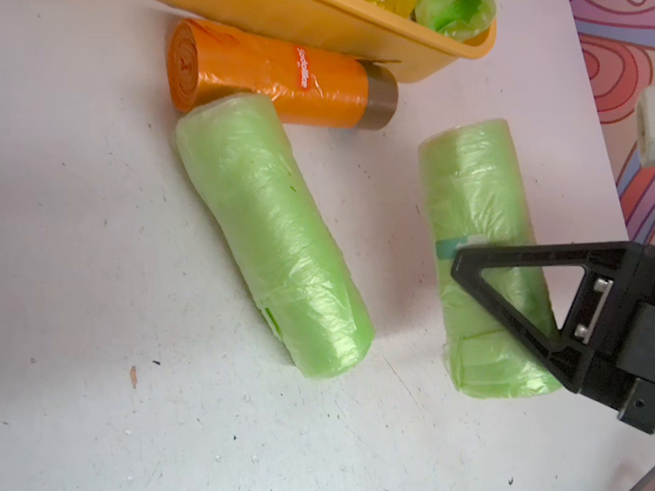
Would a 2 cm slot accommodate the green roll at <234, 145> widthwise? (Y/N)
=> N
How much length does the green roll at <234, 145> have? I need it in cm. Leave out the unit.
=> 14.3
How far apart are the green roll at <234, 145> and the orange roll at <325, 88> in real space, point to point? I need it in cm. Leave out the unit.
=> 8.6
